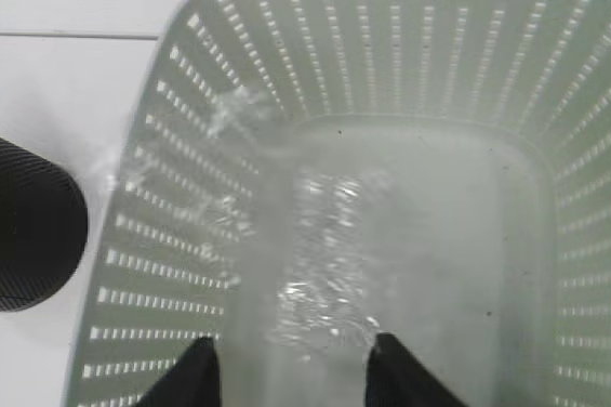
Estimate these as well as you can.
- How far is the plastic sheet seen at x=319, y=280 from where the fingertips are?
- about 11 centimeters
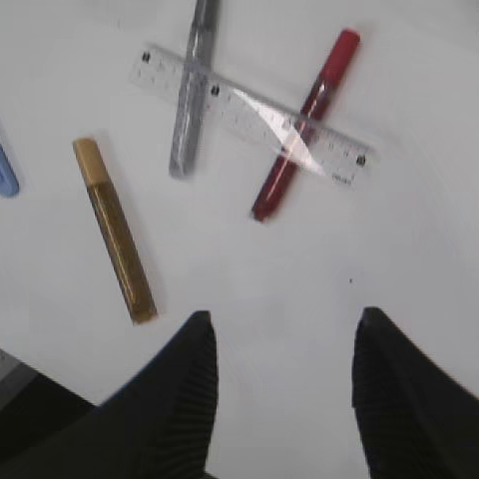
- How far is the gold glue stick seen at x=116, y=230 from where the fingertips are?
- about 23 centimeters
